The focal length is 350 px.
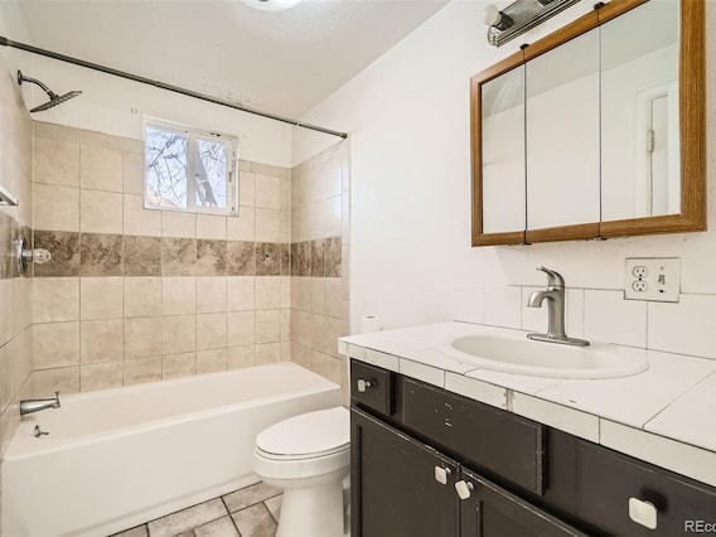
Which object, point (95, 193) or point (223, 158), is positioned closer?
point (95, 193)

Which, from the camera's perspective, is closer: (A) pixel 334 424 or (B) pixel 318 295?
(A) pixel 334 424

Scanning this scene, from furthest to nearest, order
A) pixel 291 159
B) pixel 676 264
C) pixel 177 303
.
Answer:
pixel 291 159, pixel 177 303, pixel 676 264

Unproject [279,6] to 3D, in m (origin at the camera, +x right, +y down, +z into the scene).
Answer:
(-0.34, -1.12, 1.52)

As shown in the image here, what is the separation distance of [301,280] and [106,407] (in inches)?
56.7

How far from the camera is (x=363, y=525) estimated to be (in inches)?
44.4

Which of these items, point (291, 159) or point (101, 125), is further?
point (291, 159)

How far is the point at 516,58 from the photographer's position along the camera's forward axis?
1.24 m

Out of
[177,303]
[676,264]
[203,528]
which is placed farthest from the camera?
[177,303]

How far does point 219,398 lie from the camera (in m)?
2.53

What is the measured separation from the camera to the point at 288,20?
1.67 meters

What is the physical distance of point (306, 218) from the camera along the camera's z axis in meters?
2.69

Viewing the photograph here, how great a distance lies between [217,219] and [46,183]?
0.94m

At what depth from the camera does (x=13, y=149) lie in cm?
160

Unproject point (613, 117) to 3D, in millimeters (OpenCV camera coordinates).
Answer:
(750, -442, 1031)

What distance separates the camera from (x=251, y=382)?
8.68 ft

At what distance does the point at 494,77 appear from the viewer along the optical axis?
4.29ft

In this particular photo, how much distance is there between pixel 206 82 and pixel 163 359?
1.82m

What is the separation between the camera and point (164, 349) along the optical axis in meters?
2.39

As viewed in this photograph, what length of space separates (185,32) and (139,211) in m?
1.12

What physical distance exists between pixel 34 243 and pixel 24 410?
0.89m

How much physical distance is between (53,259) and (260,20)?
1746mm

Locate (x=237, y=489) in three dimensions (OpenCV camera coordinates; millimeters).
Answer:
(-643, 1183, 1907)
